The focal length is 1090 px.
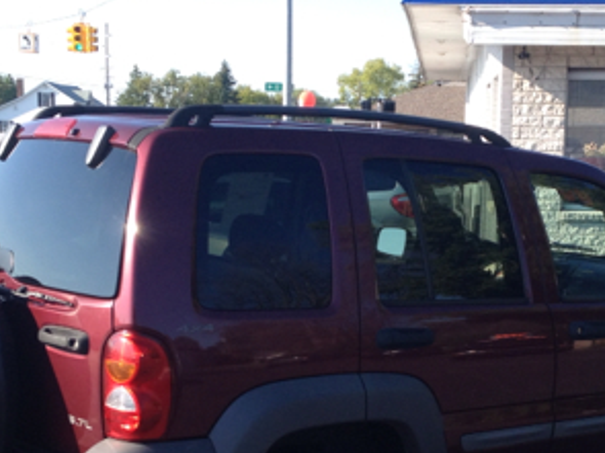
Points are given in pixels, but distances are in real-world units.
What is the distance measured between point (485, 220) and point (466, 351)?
0.62m

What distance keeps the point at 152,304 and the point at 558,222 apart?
2.11m

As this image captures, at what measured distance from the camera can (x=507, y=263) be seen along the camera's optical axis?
456cm

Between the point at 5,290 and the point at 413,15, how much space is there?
1023cm

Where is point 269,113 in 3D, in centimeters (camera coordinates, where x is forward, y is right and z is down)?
(415, -12, -42)

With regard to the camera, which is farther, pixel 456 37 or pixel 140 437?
pixel 456 37

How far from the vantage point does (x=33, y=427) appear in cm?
411

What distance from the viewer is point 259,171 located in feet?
13.3

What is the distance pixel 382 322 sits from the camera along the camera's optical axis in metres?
4.10

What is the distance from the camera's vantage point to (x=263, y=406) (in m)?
3.76

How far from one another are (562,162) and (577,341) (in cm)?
84

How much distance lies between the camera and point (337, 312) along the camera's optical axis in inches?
158

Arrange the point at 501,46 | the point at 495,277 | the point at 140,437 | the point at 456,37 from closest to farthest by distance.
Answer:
the point at 140,437
the point at 495,277
the point at 501,46
the point at 456,37

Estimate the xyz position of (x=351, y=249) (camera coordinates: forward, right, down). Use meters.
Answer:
(4.12, 0.19, 0.09)

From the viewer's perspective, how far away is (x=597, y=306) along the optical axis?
473cm

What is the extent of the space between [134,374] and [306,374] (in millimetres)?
645

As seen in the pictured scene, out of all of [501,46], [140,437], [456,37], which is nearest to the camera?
[140,437]

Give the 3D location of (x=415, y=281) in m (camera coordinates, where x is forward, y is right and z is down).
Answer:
(4.27, 0.44, 0.22)

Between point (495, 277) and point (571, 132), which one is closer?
point (495, 277)

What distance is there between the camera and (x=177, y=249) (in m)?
3.73

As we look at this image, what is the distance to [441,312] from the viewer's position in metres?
4.26

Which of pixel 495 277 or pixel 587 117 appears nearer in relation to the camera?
pixel 495 277

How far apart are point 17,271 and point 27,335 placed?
0.27 m
